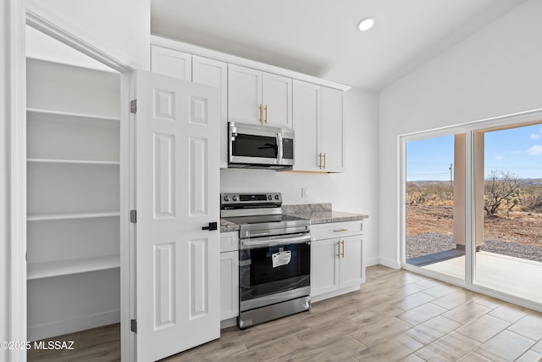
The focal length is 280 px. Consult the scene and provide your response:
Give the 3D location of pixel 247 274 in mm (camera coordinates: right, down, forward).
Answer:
(-208, 832, 2473)

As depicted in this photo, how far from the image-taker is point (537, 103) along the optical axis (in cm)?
270

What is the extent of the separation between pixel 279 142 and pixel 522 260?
2.88 meters

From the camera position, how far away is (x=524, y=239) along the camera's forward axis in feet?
9.62

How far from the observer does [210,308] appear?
2248 millimetres

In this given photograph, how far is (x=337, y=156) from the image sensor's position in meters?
3.50

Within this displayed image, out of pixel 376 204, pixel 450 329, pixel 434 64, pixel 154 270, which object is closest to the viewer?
pixel 154 270

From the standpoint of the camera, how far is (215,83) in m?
2.66

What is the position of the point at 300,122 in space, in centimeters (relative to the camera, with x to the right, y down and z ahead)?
(34, -67, 319)

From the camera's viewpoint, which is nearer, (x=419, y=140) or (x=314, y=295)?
(x=314, y=295)

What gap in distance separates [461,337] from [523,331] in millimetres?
606

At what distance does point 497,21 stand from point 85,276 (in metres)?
4.88

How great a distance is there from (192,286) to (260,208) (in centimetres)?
126

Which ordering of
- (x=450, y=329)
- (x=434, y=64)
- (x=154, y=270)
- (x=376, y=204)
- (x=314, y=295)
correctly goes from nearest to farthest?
(x=154, y=270) → (x=450, y=329) → (x=314, y=295) → (x=434, y=64) → (x=376, y=204)

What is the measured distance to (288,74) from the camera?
3.08 m

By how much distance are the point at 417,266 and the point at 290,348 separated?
2.62 m

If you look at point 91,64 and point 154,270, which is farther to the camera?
point 91,64

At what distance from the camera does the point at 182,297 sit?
2127 mm

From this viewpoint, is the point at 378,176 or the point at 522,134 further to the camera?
the point at 378,176

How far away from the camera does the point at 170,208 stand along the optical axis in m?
2.08

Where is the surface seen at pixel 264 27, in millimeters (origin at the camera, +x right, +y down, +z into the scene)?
(-64, -1535, 2773)

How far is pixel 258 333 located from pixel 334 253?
3.81ft

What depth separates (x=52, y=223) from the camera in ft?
7.68
